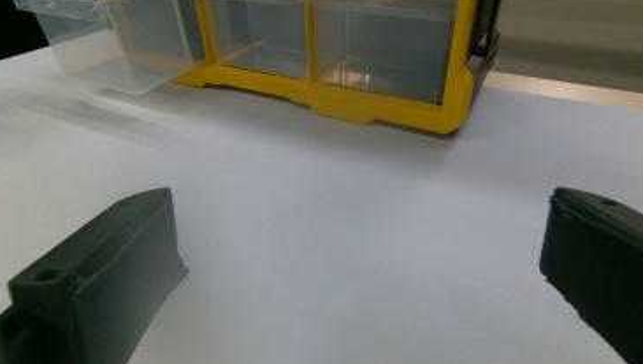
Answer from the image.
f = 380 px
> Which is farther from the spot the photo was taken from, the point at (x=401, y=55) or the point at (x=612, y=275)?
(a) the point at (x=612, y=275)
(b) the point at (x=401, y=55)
b
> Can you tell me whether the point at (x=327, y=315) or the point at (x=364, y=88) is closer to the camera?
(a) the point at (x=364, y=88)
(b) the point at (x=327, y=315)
b
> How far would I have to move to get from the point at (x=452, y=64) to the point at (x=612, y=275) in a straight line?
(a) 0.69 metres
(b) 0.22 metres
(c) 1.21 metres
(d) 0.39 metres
b
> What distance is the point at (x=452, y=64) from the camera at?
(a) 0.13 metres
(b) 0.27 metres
b
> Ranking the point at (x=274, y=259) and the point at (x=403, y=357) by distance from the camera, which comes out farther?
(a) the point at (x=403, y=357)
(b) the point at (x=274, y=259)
b
